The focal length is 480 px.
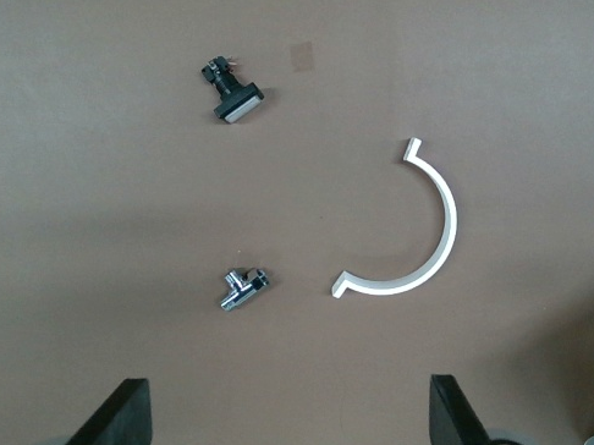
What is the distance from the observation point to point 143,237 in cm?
54.3

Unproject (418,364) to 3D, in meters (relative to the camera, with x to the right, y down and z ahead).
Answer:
(0.144, 0.168, 0.558)

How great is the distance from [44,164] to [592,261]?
2.057 ft

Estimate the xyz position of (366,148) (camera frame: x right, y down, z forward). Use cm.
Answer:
(7.6, -8.1, 51.4)

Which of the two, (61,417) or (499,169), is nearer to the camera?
(499,169)

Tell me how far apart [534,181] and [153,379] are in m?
0.497

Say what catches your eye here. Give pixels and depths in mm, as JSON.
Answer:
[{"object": "white C-shaped clip", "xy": [449, 228], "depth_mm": 513}]

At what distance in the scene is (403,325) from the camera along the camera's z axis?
0.550m

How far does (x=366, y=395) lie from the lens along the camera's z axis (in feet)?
1.864

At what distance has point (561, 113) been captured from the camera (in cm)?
49.7

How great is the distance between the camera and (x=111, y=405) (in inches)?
5.32

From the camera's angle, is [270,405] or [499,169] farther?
[270,405]

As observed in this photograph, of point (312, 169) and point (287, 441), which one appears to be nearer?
point (312, 169)

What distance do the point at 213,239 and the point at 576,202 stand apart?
411 mm

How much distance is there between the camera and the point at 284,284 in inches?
21.51

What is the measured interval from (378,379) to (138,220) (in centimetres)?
33.3

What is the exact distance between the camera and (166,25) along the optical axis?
19.65 inches

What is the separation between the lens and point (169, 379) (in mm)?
574
